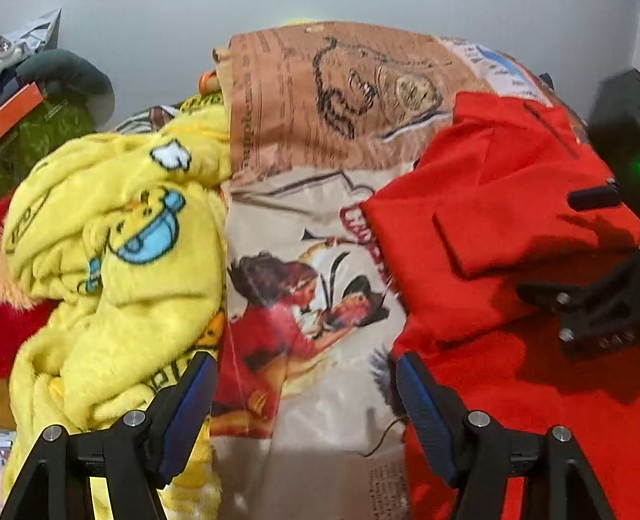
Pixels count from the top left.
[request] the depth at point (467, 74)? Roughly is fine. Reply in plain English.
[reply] In camera coordinates, point (467, 74) has a depth of 409 mm.
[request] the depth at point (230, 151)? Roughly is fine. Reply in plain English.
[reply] In camera coordinates, point (230, 151) has a depth of 320 mm.
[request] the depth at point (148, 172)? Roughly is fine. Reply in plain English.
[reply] In camera coordinates, point (148, 172) has a depth of 222 mm.
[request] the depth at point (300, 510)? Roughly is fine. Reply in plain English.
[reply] In camera coordinates, point (300, 510) has a depth of 136 mm.
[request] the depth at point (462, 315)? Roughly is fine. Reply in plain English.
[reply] In camera coordinates, point (462, 315) has a depth of 186 mm.
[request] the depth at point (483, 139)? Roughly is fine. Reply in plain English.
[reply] In camera coordinates, point (483, 139) has a depth of 309 mm.
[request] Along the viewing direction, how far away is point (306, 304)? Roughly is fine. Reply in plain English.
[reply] The camera sees point (306, 304) at a depth of 262 mm.
